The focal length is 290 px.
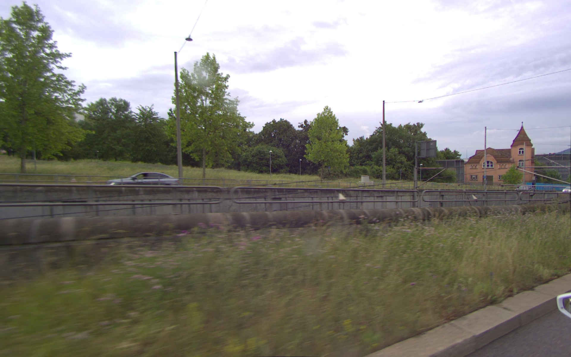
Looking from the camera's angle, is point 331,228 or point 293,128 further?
point 293,128

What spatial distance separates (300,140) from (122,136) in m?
32.8

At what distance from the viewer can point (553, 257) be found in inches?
203

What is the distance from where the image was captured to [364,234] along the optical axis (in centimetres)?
533

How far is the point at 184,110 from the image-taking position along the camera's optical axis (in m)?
30.9

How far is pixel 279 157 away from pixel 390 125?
36.5m

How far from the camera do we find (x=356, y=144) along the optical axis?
74284mm

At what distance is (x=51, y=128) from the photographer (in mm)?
23328

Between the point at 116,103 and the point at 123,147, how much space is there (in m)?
7.56

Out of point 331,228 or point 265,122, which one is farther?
point 265,122

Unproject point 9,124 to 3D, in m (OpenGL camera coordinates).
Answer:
(-21.83, 4.20, -22.93)

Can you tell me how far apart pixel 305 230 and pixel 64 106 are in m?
29.1

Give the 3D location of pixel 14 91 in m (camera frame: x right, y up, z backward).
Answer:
(-22.84, 7.20, -24.50)

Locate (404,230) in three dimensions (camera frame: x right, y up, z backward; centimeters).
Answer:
(210, -85, -525)

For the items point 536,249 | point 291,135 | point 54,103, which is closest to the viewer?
point 536,249

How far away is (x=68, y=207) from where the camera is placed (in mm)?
12091

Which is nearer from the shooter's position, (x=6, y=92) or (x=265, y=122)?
(x=6, y=92)

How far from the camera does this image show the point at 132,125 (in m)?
53.8

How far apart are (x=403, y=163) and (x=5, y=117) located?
63.1 metres

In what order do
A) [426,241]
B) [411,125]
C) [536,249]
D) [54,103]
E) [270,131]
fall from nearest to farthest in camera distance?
[426,241] → [536,249] → [54,103] → [270,131] → [411,125]

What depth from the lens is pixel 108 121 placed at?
50.7 metres

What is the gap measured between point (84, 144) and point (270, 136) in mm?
39615

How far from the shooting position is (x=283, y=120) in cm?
6410
